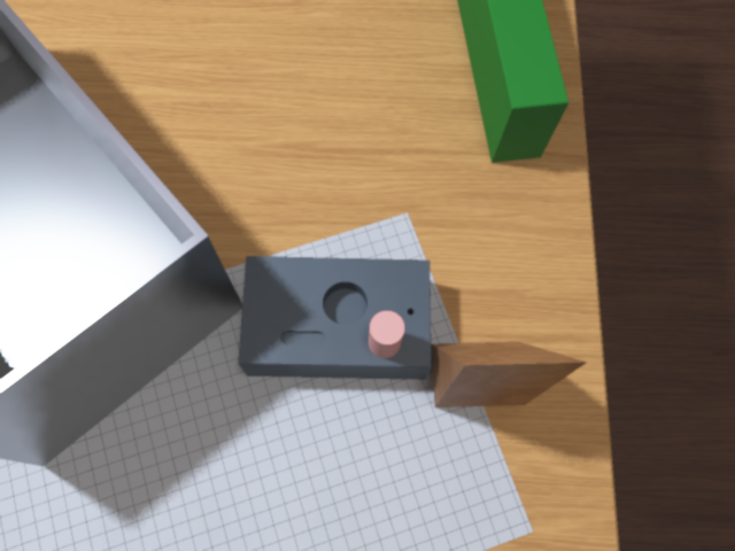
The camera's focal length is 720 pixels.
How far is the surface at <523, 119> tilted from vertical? 0 deg
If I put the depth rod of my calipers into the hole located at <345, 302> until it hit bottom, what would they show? 1.6 cm
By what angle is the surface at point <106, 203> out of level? 0 deg
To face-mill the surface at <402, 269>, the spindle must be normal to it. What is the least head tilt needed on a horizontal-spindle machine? 90 deg
